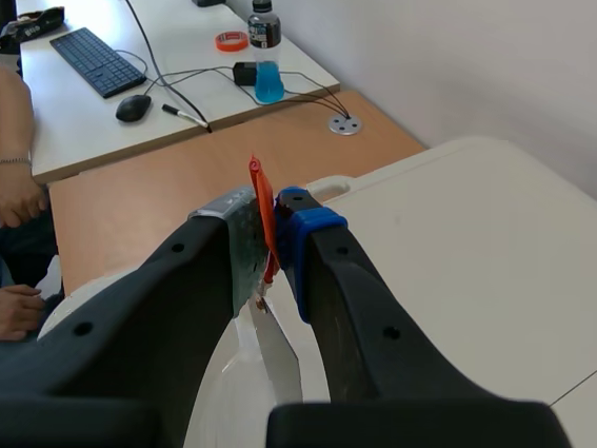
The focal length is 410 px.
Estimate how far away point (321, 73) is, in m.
1.058
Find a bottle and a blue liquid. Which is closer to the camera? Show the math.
Bottle: at (262, 23), depth ≈ 83.7 cm
Blue liquid: at (270, 90), depth ≈ 96.0 cm
Comparison: 83.7 < 96.0
Answer: bottle
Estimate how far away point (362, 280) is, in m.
0.079
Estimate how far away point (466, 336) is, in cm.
33.3
